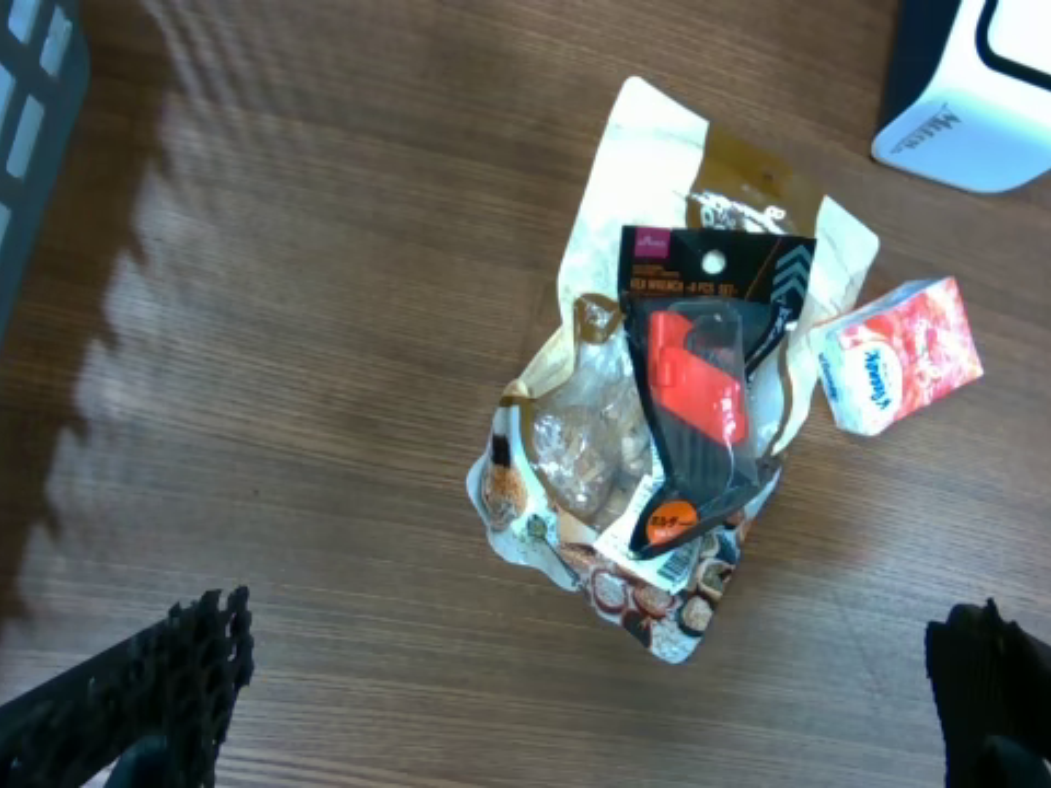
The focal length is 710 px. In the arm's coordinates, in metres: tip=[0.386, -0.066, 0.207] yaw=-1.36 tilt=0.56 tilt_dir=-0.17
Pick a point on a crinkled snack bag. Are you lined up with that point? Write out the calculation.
Crinkled snack bag: pixel (570, 473)
Where the gripper would land: (463, 504)
Error right in the picture ≈ 0.040 m
Error up in the picture ≈ 0.014 m
Picture right, in the arm's axes = (cos(yaw), sin(yaw)) = (cos(-1.36), sin(-1.36)) = (0.209, -0.978)
Picture up, in the arm's axes = (-sin(yaw), cos(yaw)) = (0.978, 0.209)
Move = error right × picture right + error up × picture up = 0.040 × (0.209, -0.978) + 0.014 × (0.978, 0.209) = (0.022, -0.036) m
New position = tip + move = (0.386, -0.066) + (0.022, -0.036) = (0.408, -0.102) m
Distance to move = √(0.022² + (-0.036)²) = 0.042 m
Lined up (within 0.02 m)? 0.042 ≥ 0.02, so no
